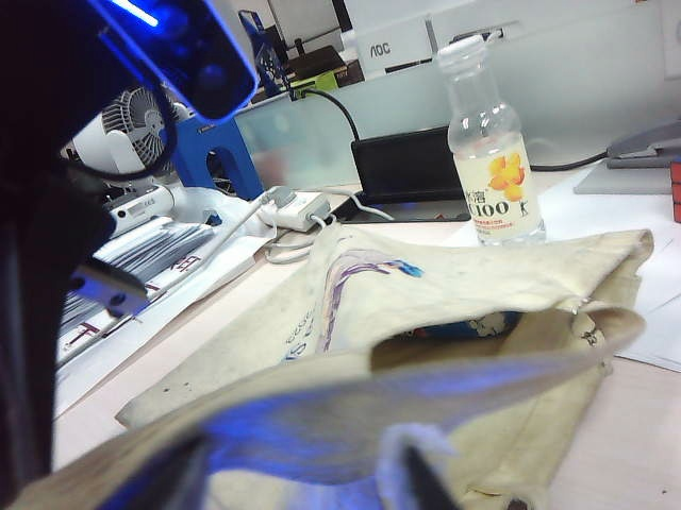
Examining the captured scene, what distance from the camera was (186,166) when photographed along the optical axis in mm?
896

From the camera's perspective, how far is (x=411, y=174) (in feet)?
2.383

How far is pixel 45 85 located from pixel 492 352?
0.314m

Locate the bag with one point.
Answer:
(447,287)

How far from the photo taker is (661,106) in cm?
52.8

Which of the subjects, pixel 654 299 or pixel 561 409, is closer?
pixel 561 409

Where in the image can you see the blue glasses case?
(468, 324)

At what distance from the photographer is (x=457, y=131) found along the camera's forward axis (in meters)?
0.448

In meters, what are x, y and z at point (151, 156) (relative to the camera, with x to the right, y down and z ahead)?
(-0.397, -0.197, 0.989)

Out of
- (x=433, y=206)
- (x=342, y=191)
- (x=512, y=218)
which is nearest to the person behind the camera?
(x=512, y=218)

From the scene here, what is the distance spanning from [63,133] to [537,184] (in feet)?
1.865

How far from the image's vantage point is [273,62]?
102.5cm

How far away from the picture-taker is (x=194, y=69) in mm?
131

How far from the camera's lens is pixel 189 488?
0.085 metres

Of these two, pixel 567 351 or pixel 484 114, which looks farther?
pixel 484 114

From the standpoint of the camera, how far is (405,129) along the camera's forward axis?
738 mm

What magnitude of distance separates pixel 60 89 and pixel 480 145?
367mm

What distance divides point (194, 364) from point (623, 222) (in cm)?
44.3

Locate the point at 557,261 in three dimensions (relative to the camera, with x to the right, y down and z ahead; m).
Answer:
(0.145, 0.006, 0.334)
